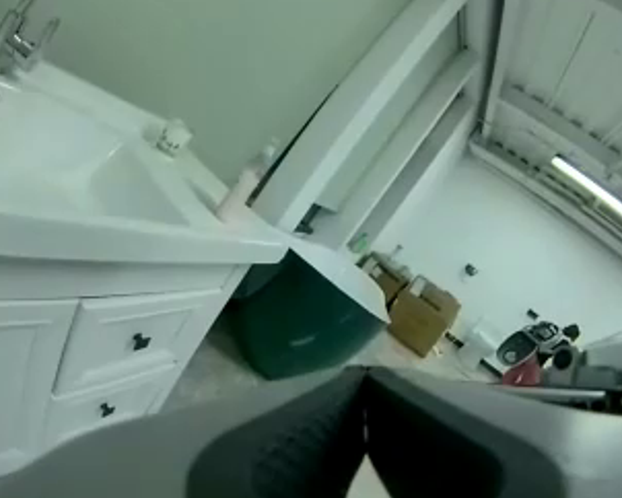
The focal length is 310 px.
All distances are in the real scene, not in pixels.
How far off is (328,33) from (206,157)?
2.524 ft

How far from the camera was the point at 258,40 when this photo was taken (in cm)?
101.5

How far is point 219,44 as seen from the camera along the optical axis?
92.6 centimetres

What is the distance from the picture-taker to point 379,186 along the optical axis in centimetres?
239.7

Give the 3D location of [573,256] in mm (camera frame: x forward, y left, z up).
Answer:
(3115, -3309, -164)

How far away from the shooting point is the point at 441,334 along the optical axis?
2.81 meters

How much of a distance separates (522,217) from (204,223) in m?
4.10

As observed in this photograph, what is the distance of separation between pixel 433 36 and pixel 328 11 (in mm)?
753

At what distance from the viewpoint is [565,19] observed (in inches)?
54.78

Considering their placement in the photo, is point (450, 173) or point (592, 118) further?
point (450, 173)

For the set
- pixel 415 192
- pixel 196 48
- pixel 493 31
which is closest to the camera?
pixel 196 48

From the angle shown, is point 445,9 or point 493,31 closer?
point 445,9

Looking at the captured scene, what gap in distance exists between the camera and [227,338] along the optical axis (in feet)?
5.13

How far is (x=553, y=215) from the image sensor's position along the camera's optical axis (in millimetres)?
3244

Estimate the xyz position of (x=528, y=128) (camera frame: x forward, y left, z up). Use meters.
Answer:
(2.768, -2.394, 1.333)

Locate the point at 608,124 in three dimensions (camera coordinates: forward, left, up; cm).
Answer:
(189.2, -266.3, 110.1)

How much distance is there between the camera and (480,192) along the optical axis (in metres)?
3.67

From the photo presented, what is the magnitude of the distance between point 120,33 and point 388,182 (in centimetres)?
204.3

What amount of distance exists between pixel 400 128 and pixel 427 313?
175.8 cm

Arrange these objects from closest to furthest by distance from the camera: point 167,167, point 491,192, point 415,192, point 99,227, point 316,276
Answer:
point 99,227 < point 167,167 < point 316,276 < point 415,192 < point 491,192

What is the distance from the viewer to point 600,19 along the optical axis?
116.8cm

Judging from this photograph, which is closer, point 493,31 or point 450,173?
point 493,31

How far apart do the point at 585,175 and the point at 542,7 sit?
1.81m
